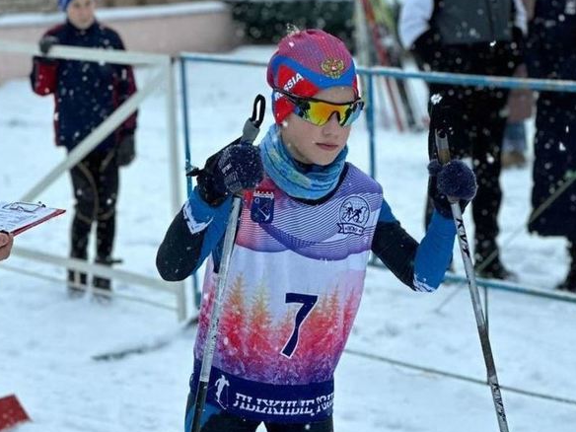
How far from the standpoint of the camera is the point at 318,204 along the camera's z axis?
2.81 m

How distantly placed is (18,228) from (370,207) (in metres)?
0.87

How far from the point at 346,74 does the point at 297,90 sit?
13 cm

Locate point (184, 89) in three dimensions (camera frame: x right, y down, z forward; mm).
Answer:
(-520, -639, 5778)

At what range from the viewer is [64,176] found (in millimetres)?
9972

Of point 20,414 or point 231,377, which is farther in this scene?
point 20,414

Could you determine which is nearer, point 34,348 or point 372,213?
point 372,213

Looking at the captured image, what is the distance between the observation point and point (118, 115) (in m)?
5.77

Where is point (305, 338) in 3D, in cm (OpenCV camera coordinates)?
(4, 30, 283)

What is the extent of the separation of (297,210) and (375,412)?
211 cm

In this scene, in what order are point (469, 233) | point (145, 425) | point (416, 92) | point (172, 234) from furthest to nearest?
point (416, 92) → point (469, 233) → point (145, 425) → point (172, 234)

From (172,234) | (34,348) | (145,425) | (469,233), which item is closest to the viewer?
(172,234)

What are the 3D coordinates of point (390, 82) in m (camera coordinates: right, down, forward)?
(0.92, -1.21, 10.33)

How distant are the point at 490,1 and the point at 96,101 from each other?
214 centimetres

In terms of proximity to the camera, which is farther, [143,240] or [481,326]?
[143,240]

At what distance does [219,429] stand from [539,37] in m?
3.63

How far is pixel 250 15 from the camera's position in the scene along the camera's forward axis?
623 inches

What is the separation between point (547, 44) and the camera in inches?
229

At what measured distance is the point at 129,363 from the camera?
533 cm

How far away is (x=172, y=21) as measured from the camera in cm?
1531

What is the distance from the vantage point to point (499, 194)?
619 centimetres

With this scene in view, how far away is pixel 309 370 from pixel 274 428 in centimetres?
18

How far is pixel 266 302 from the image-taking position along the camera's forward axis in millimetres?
2794
